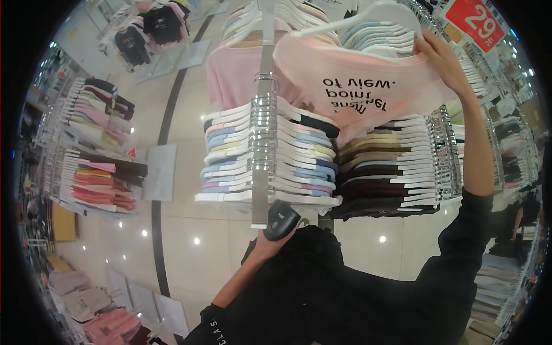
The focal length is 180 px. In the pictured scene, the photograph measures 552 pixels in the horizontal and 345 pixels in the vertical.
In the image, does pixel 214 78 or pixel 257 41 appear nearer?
pixel 257 41

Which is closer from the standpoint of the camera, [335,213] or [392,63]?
[392,63]

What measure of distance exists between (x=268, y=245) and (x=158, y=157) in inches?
68.95

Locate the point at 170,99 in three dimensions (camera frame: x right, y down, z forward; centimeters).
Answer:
(-142.6, -102.0, 173.1)

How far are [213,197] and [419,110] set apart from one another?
0.592 meters

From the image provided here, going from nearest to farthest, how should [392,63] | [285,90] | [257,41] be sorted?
[392,63] < [257,41] < [285,90]

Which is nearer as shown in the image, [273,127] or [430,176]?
[273,127]

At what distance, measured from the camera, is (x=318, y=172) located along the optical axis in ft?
1.611

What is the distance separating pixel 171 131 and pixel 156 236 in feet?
3.693

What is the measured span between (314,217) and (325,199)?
1.049 meters

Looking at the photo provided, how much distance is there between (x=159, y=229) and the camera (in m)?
1.449

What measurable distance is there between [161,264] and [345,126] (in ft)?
6.354

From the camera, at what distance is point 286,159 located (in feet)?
1.378

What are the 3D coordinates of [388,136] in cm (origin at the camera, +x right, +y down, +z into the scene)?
(31.9, -13.4, 46.8)

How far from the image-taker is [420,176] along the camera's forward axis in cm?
39.9

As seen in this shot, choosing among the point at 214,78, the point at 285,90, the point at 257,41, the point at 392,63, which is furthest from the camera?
the point at 285,90

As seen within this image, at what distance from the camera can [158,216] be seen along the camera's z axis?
148.5cm

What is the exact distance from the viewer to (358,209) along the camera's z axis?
1.710 feet

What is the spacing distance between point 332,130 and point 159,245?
1.814m

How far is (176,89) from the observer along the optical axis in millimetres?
1745

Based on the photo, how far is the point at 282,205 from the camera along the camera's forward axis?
1.164 ft

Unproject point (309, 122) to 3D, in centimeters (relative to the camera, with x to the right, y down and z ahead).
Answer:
(7.4, -17.0, 49.4)

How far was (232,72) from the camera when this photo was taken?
0.461 metres
